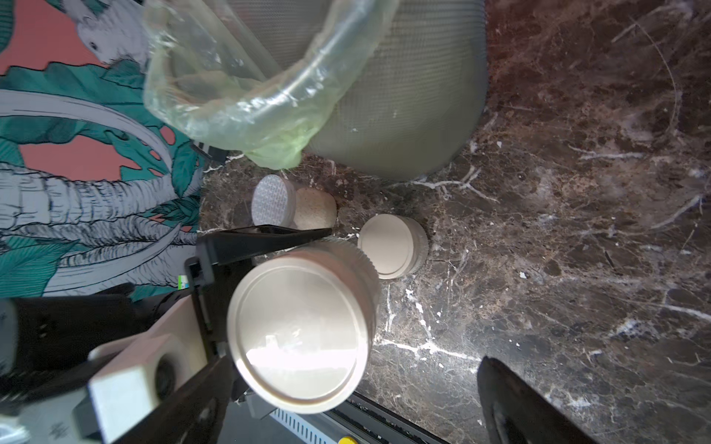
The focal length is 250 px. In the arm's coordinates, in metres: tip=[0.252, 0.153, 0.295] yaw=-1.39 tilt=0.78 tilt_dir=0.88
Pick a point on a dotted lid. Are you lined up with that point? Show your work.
Dotted lid: at (269, 200)
Going straight down, the gripper lands at: (468, 289)
Error right in the image ≈ -0.249 m
Error up in the image ≈ 0.116 m
Image right, in the arm's axes = (cos(yaw), sin(yaw)) = (cos(-1.39), sin(-1.39)) = (0.180, -0.984)
Image up, in the arm's axes = (-sin(yaw), cos(yaw)) = (0.984, 0.180)
Move = error right × image right + error up × image up = -0.249 × (0.180, -0.984) + 0.116 × (0.984, 0.180) = (0.069, 0.266) m
Goal = tip + move = (0.252, 0.153) + (0.069, 0.266) = (0.321, 0.419) m
Distance to move = √(0.069² + 0.266²) = 0.275 m
Lined up (within 0.02 m)? 0.275 ≥ 0.02, so no
